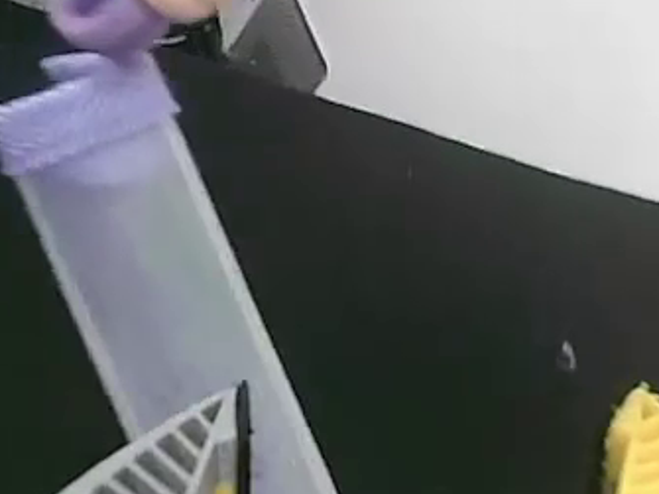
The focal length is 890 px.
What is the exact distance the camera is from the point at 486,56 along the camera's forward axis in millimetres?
1025

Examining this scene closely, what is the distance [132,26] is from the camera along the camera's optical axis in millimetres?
172

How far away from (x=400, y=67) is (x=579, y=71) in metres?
0.306

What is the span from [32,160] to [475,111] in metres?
0.879

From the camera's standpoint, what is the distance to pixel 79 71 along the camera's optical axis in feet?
0.600

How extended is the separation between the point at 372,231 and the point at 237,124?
9.0 centimetres

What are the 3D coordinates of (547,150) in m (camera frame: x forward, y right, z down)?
(0.920, 0.224, -0.099)

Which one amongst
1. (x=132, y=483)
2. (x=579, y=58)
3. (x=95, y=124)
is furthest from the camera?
(x=579, y=58)

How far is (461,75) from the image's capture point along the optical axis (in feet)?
3.467

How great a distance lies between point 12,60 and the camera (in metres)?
0.403

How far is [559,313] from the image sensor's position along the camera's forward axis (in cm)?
51.2

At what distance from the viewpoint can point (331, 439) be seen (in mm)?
362

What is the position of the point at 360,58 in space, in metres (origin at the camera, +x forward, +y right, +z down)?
(1.241, 0.044, -0.265)

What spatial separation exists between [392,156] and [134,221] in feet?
1.136

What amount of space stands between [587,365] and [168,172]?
35.8cm

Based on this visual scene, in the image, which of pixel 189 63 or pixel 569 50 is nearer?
pixel 189 63

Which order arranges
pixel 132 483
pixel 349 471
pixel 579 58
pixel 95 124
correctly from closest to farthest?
1. pixel 132 483
2. pixel 95 124
3. pixel 349 471
4. pixel 579 58

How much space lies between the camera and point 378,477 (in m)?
0.363

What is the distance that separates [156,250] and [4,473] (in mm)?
128

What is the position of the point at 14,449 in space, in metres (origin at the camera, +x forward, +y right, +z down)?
(0.289, -0.101, 0.065)

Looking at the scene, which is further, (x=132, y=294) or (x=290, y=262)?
(x=290, y=262)

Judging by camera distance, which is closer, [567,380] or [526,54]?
[567,380]

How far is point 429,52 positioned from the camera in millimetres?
1113
